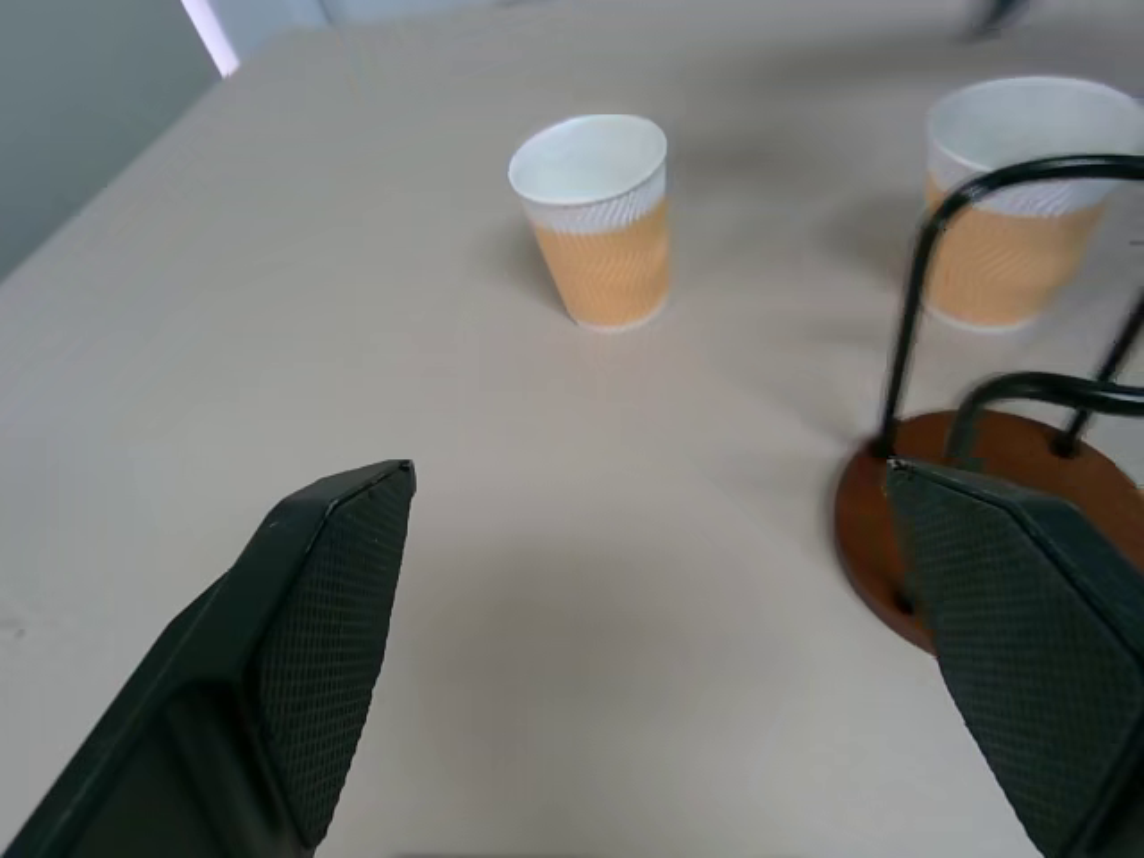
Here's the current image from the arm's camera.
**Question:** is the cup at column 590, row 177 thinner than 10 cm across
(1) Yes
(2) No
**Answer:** (1)

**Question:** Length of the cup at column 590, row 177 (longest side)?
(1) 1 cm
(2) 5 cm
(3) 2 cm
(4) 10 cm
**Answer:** (4)

